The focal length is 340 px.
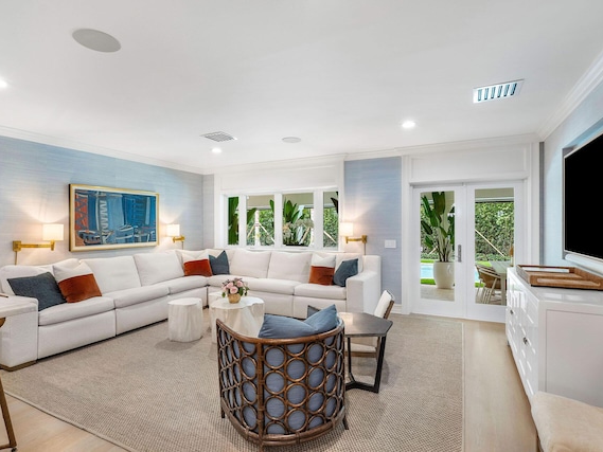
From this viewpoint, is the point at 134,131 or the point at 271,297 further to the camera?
the point at 271,297

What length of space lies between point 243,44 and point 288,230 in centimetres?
422

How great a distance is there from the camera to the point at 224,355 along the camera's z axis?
6.95 ft

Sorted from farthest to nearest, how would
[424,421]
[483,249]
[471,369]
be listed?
1. [483,249]
2. [471,369]
3. [424,421]

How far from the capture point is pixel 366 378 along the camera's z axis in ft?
9.56

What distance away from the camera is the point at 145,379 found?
9.59ft

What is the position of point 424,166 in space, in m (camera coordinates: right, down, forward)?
(1.80, -0.87, 4.92)

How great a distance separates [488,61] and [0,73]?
3.61 meters

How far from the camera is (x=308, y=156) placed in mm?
5590

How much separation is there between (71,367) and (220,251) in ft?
10.3

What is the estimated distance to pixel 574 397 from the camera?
2.00 meters

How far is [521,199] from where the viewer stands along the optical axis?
176 inches

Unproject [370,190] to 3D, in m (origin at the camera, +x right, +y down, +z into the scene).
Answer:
(1.08, -0.57, 5.28)

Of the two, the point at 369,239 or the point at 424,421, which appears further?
the point at 369,239

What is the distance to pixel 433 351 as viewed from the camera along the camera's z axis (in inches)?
140

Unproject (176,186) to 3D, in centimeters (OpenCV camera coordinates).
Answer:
(-233, -73, 624)

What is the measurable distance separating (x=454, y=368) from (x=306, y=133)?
3.04 m

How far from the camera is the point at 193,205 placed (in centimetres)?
661

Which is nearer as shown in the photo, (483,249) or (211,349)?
(211,349)

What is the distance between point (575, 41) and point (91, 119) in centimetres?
426

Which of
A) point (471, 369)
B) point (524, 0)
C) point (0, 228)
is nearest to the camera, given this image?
point (524, 0)

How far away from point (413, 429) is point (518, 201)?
3564 mm

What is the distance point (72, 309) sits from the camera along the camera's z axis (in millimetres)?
3538
